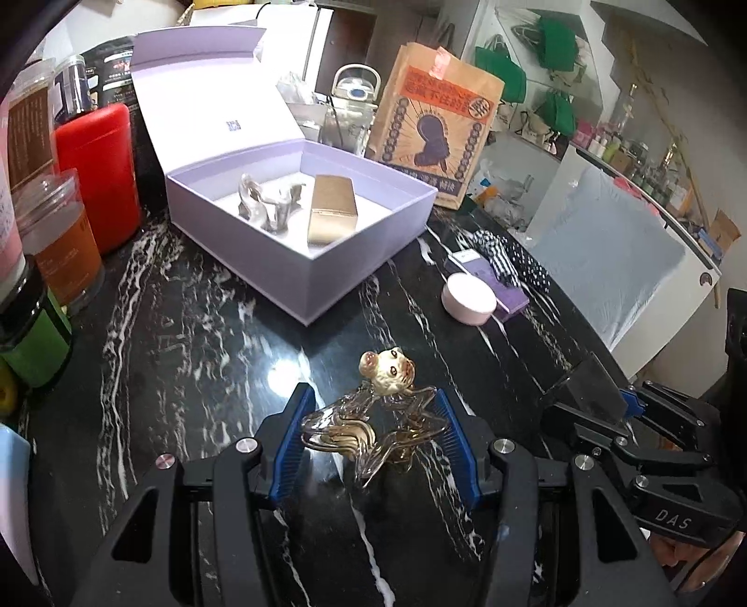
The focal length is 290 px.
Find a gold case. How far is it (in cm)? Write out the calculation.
Location: (333, 215)
Edges: (310, 208), (357, 214)
Apparent size = sqrt((357 - 310)^2 + (214 - 208)^2) = 47 px
Actual size ≈ 4.3 cm
Depth = focal length * actual size / apparent size = 290 * 4.3 / 47 = 26.5 cm
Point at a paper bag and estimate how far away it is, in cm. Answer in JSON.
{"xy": [434, 126], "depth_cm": 32.9}
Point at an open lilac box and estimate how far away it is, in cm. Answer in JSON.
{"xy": [299, 262], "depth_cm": 17.4}
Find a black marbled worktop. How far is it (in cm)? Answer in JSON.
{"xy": [196, 336], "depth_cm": 17.7}
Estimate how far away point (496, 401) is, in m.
0.197
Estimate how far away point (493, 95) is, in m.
0.286
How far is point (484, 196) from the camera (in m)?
1.883
